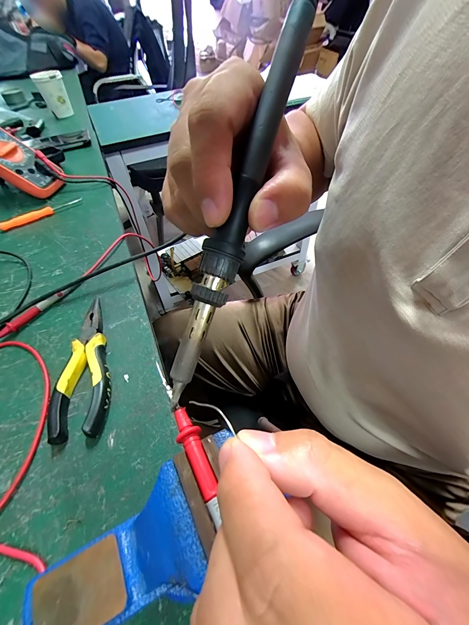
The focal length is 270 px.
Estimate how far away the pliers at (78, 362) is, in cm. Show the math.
Edges: (94, 299), (65, 442)
Physical span parallel to the image plane ≈ 14.3 cm
Apparent span = √((94 - 65)² + (442 - 299)²) = 146 px
Depth = focal length · physical span / apparent span = 270 · 14.3 / 146 = 26.4 cm
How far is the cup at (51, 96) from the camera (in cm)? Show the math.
Edges: (43, 71), (68, 117)
Physical span parallel to the image plane ≈ 14.2 cm
Apparent span = √((68 - 43)² + (117 - 71)²) = 52 px
Depth = focal length · physical span / apparent span = 270 · 14.2 / 52 = 73.7 cm
